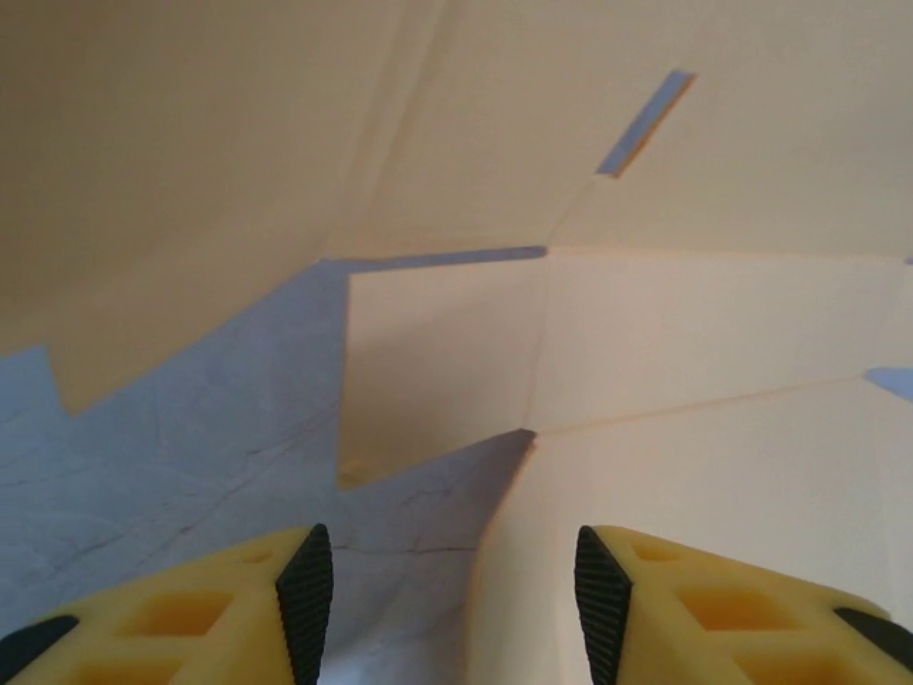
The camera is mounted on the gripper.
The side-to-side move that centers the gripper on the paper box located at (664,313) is 54 millimetres to the right.
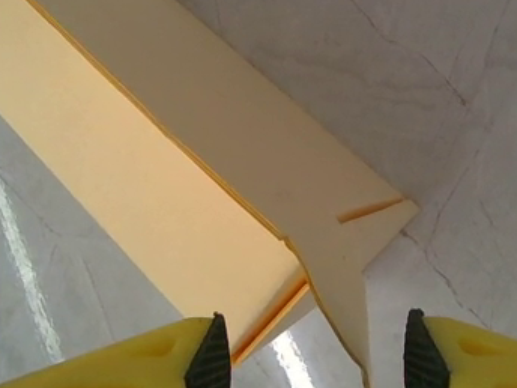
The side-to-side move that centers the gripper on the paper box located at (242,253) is 16 millimetres to the left.
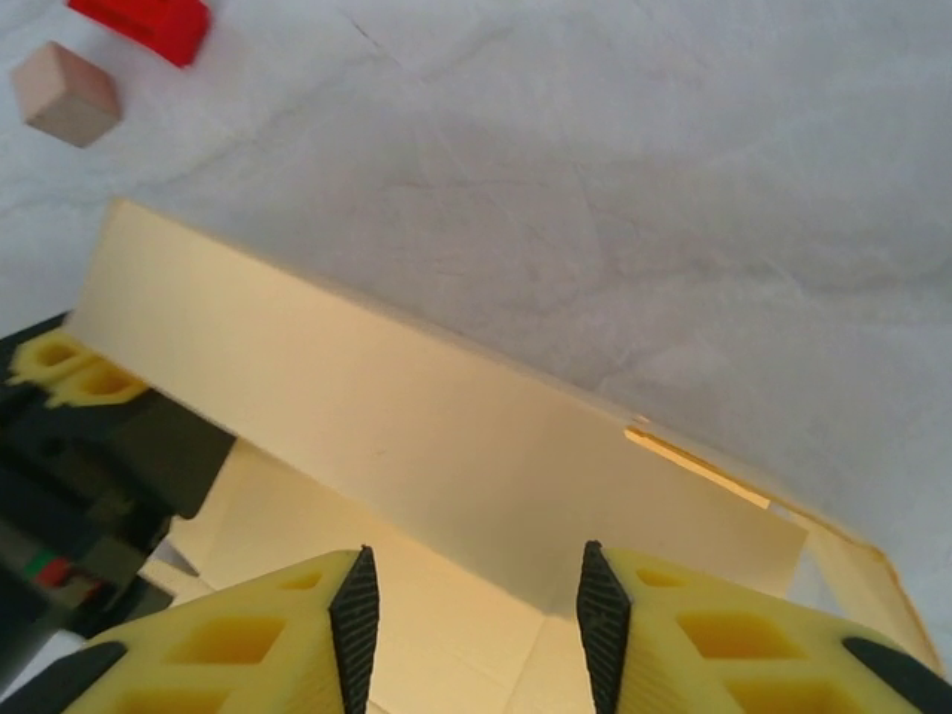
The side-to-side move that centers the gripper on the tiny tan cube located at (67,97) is 190 millimetres to the left.
